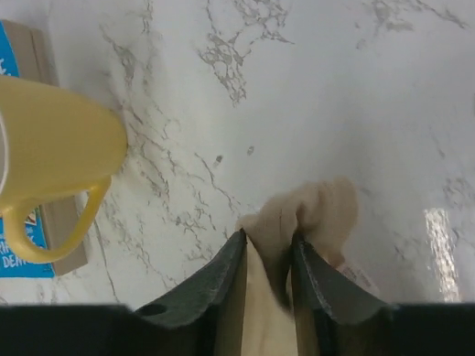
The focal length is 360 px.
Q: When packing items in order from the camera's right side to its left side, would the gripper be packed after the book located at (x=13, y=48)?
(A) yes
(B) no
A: B
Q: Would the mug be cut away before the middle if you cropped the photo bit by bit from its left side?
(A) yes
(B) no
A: A
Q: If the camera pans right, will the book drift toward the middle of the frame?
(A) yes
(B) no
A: B
